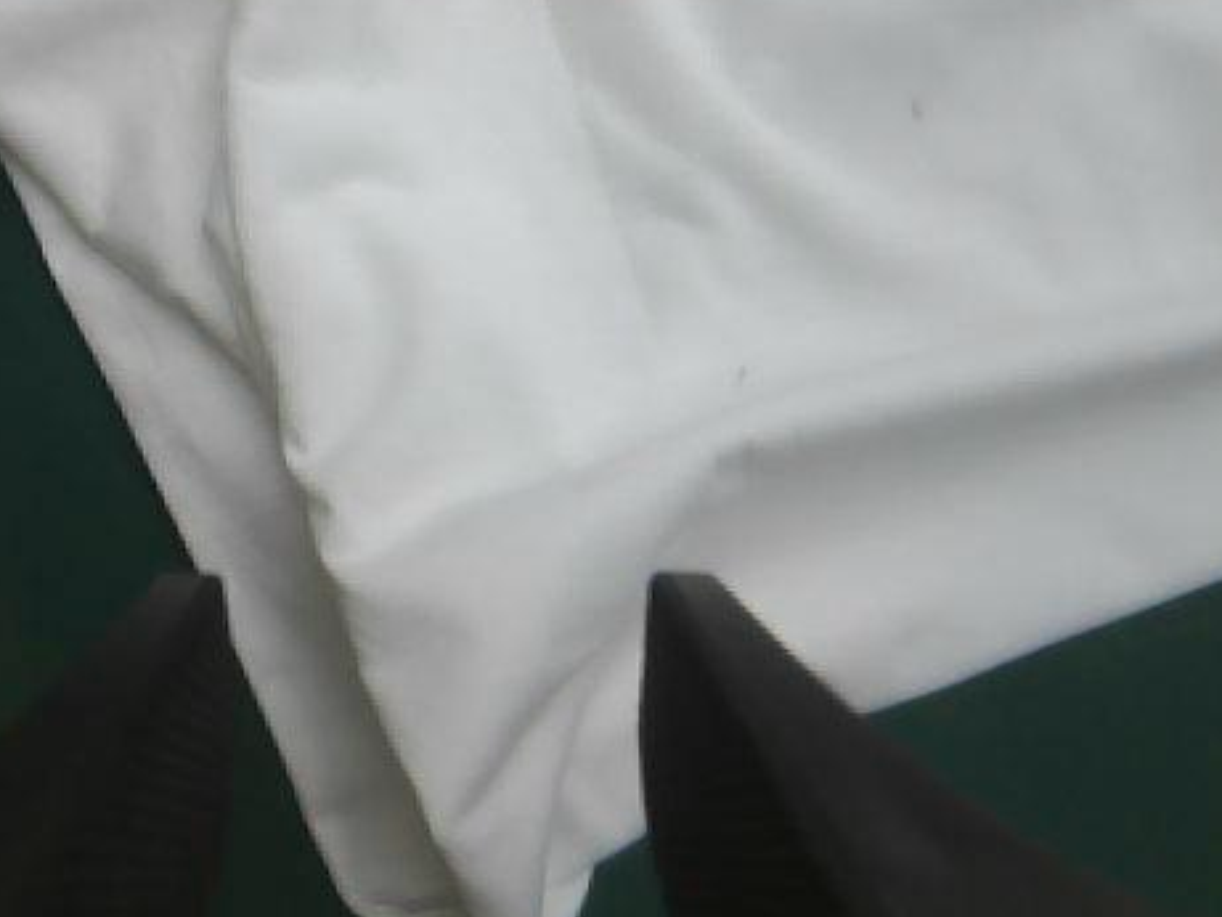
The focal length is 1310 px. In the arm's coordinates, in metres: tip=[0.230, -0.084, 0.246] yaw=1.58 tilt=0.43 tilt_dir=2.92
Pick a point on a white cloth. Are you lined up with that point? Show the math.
White cloth: pixel (579, 173)
Going straight down, the gripper lands at: (375, 525)
Error right in the image ~ 0.050 m
Error up in the image ~ 0.073 m
Image right, in the arm's axes = (cos(yaw), sin(yaw)) = (cos(1.58), sin(1.58)) = (-0.009, 1.000)
Image up, in the arm's axes = (-sin(yaw), cos(yaw)) = (-1.000, -0.009)
Move = error right * image right + error up * image up = 0.050 * (-0.009, 1.000) + 0.073 * (-1.000, -0.009) = (-0.073, 0.049) m
Goal = tip + move = (0.230, -0.084) + (-0.073, 0.049) = (0.157, -0.035) m
Length of the move = sqrt((-0.073)**2 + 0.049**2) = 0.088 m
Lined up (within 0.02 m)? 0.088 >= 0.02, so no
